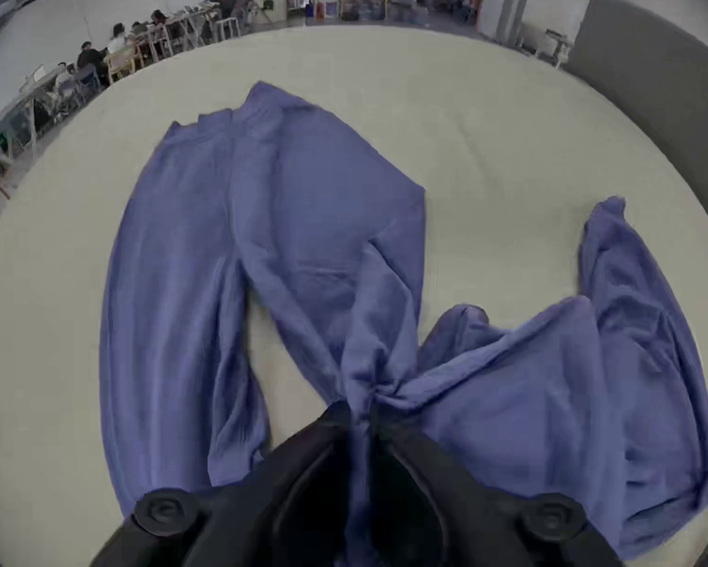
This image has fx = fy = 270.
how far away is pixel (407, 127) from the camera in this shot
22.1 cm from the camera.
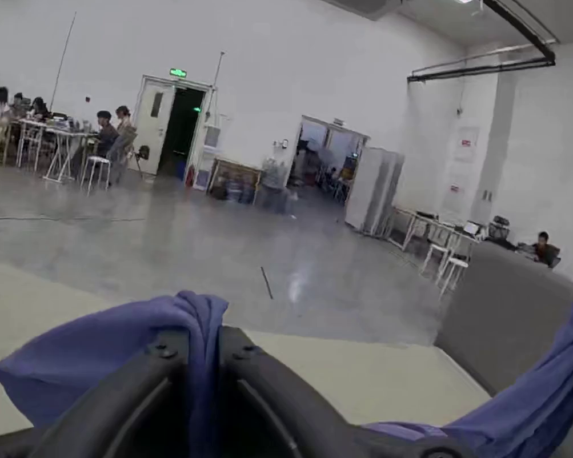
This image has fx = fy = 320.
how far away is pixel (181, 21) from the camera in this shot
568.6 cm from the camera.
